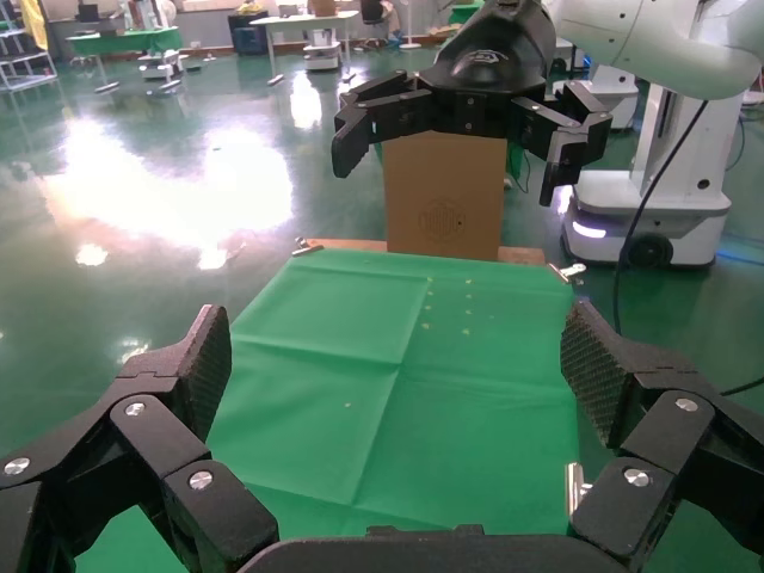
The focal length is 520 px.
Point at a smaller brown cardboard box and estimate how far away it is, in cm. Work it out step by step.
Position in the image: (443, 167)
Endpoints: (384, 191), (503, 198)
Size in the image = √((503 - 384)² + (198 - 191)²) = 119 px
Physical size ≈ 39.7 cm
Distance from the camera = focal length · physical size / size in the image = 520 · 39.7 / 119 = 173.5 cm
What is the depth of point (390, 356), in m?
0.86
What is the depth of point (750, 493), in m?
0.10
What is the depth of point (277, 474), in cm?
66.4
